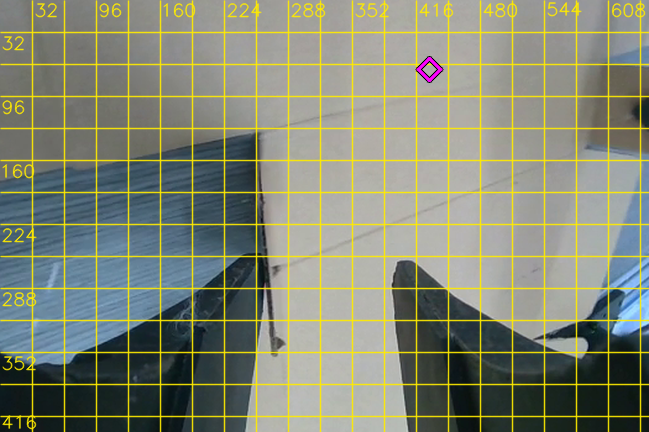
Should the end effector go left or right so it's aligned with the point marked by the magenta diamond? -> right
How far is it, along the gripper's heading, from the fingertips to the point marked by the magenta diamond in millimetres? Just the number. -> 107
